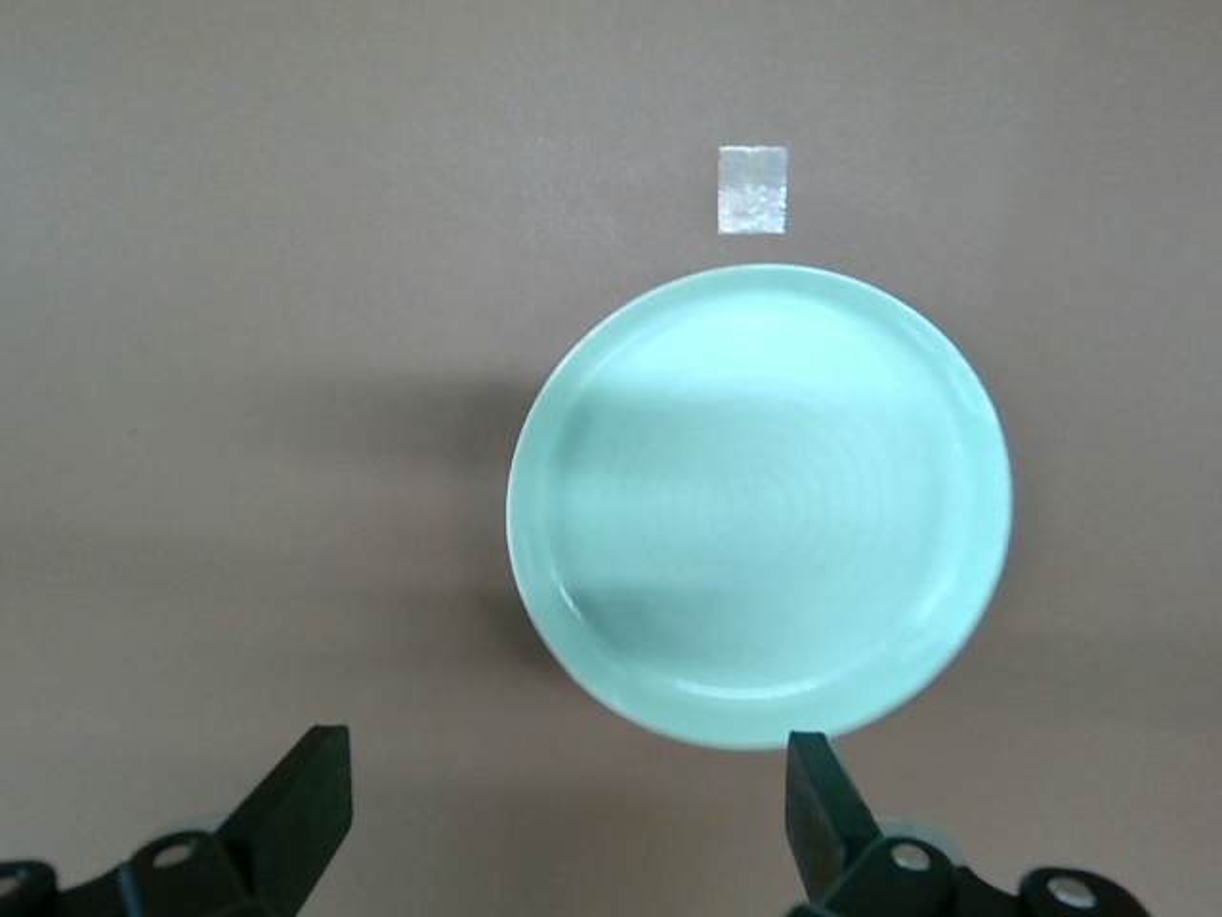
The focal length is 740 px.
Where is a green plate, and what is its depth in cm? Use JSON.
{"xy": [757, 524], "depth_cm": 29.1}
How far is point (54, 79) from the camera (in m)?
0.261
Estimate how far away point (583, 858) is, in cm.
32.6
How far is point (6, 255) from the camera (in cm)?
27.4
